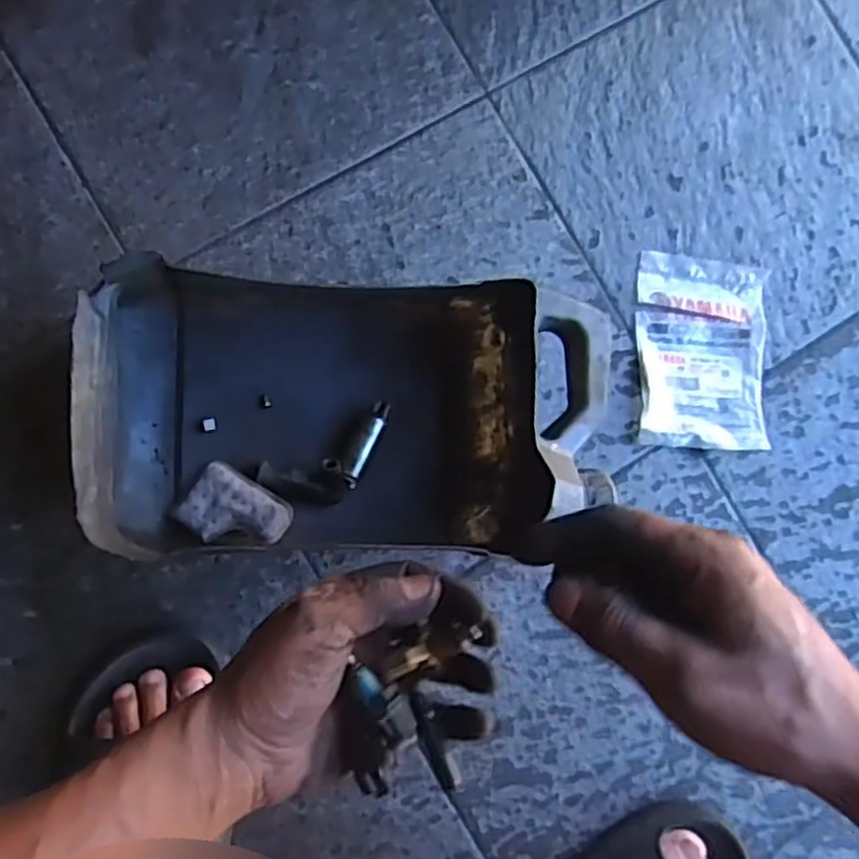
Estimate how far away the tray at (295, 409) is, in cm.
48.1
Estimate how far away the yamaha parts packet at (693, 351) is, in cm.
56.2
